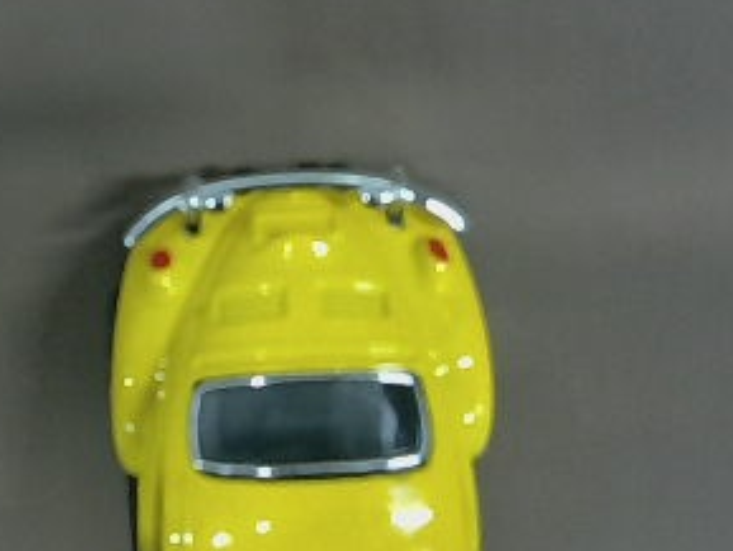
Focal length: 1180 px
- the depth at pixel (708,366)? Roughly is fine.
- 17 cm
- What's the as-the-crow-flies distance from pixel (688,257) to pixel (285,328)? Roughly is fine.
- 6 cm
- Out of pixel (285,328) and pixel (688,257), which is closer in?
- pixel (285,328)
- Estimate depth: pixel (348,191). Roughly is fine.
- 15 cm
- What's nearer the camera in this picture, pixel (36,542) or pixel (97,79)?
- pixel (97,79)
